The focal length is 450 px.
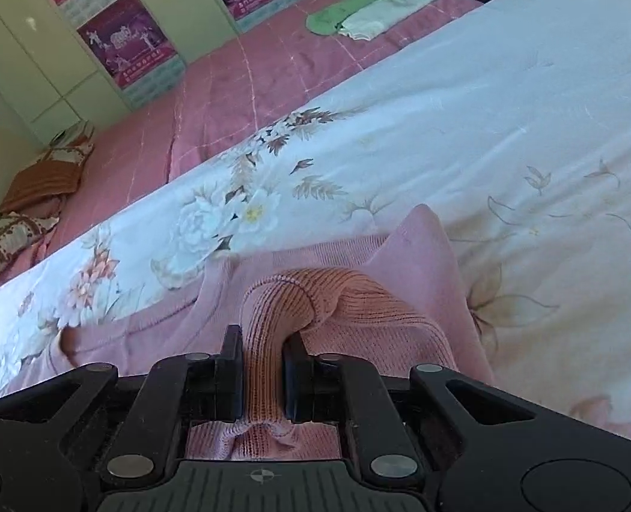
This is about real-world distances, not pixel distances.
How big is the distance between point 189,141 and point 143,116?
0.794m

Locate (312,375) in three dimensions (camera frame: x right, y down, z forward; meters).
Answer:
(0.000, 0.027, 0.099)

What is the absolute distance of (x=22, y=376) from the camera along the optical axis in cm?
37.1

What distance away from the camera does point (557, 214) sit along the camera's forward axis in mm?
238

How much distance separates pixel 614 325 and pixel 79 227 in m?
1.418

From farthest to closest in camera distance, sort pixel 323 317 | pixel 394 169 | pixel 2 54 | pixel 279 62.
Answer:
pixel 2 54 → pixel 279 62 → pixel 394 169 → pixel 323 317

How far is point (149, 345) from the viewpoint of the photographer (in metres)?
0.326

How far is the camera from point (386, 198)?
31.4cm

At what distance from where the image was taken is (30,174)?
5.227 ft

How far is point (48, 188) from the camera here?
1.538m

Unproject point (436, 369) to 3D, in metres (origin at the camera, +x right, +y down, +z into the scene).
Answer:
(0.027, 0.025, 0.095)

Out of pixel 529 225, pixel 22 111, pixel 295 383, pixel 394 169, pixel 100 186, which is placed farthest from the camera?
pixel 22 111

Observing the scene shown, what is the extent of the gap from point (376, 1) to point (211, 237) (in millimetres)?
1200

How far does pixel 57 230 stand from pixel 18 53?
136.5 cm

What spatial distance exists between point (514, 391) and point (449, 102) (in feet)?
0.804

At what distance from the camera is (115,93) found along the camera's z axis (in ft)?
7.312

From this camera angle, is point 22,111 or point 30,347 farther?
point 22,111

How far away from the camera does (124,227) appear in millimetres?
463

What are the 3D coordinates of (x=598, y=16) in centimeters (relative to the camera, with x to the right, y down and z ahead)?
(28.0, -21.9, 32.1)

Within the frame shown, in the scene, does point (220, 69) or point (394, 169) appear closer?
point (394, 169)

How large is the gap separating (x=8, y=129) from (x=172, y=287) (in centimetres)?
233.0

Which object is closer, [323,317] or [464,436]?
[464,436]

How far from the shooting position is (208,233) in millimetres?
390
